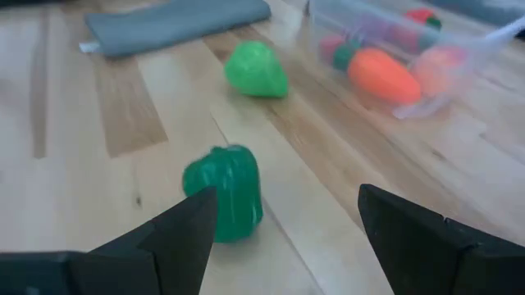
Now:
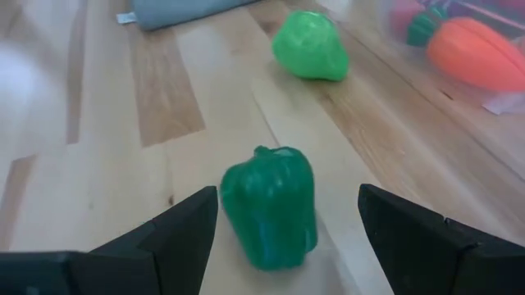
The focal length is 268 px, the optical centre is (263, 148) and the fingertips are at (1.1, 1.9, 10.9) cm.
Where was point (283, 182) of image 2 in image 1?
[233, 170]
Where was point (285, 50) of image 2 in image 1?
[235, 74]
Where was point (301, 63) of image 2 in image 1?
[249, 84]
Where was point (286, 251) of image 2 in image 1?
[238, 226]
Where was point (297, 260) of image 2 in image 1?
[247, 231]
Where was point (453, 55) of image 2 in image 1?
[366, 76]
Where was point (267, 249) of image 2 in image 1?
[222, 225]
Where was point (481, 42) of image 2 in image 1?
[384, 66]
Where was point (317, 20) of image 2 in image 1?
[260, 49]
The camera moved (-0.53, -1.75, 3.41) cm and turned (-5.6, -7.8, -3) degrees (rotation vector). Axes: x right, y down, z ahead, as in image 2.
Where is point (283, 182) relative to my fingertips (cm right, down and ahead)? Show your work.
Match in image 1: (233, 170)
Lens distortion: small
Corrected for the turn = (233, 170) rotated by (5.6, 7.8, 3) degrees = (269, 143)
Parallax in y = 143 - 182 = -39 px
Pixels from centre = 143 - 148 = -5 px
Depth = (focal length * move down - pixels from centre * move ahead) / parallax = (268 * (-1.75) - (-5) * 3.41) / (-39) = (-469 - (-17.05)) / (-39) = -451.95 / (-39) = 11.6 cm
Right of the camera = (x - centre x) * depth / focal length = (283 - 263) * 11.6 / 268 = 0.9 cm
Down from the camera = (y - centre y) * depth / focal length = (182 - 148) * 11.6 / 268 = 1.5 cm
From the fingertips = (right, down, depth) - fingertips = (0.9, 1.5, 11.6) - (1.1, 1.9, 10.9) = (-0.2, -0.4, 0.7) cm
Is that point where the fingertips would close? maybe
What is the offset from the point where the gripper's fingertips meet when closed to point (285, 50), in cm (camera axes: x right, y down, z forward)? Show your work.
Match in image 1: (235, 74)
Lens distortion: small
Corrected for the turn = (235, 74) rotated by (5.6, 7.8, 3) degrees = (276, 45)
Parallax in x = 276 - 285 = -9 px, too small to triangulate
Depth ~ 20.5 cm
Right of the camera = (x - centre x) * depth / focal length = (285 - 263) * 20.5 / 268 = 1.7 cm
Down from the camera = (y - centre y) * depth / focal length = (50 - 148) * 20.5 / 268 = -7.5 cm
From the fingertips = (right, down, depth) - fingertips = (1.7, -7.5, 20.5) - (1.1, 1.9, 10.9) = (0.6, -9.4, 9.6) cm
Is that point where the fingertips would close? no
